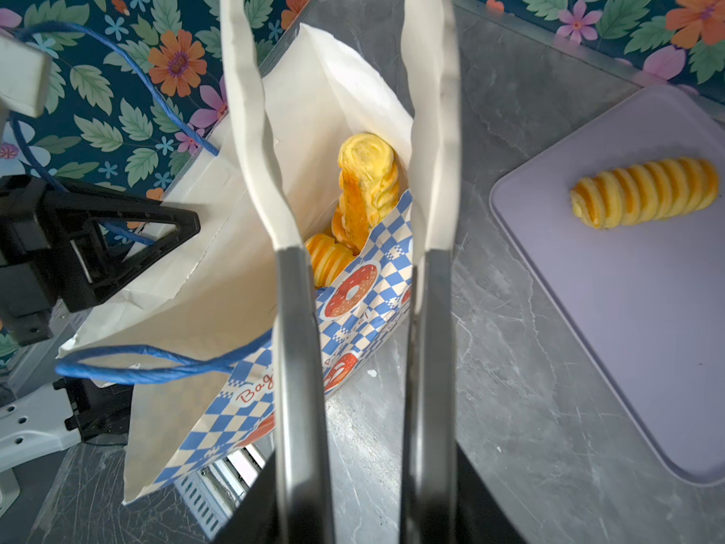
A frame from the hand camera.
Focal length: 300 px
**Question:** If the golden croissant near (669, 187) is pushed straight away from the golden pastry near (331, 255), which way does the golden croissant slide in the image, left or right?
**Answer:** Right.

**Question:** Which would a vertical shutter slit moving right-to-left across the frame expose first, the golden pastry or the golden croissant?
**Answer:** The golden croissant.

